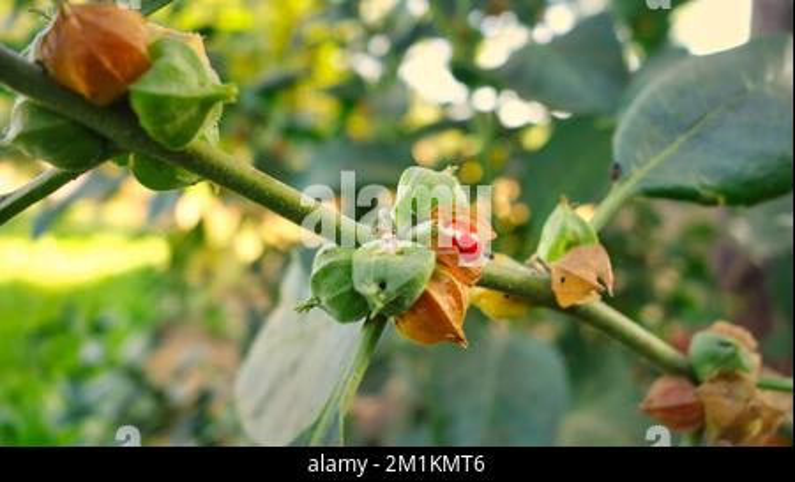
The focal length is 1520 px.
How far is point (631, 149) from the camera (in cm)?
29.6
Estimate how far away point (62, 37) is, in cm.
20.6
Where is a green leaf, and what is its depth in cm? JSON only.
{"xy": [292, 366], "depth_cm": 28.3}
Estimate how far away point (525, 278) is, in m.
0.246
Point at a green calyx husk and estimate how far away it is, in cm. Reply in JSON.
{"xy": [179, 94], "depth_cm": 20.4}
